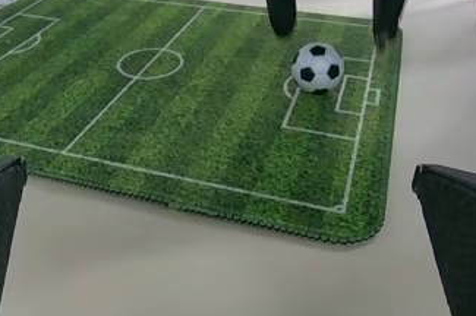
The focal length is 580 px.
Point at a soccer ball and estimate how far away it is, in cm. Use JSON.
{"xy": [318, 69], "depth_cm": 25.5}
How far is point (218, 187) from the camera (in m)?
0.20
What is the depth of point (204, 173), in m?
0.21
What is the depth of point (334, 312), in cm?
15.6
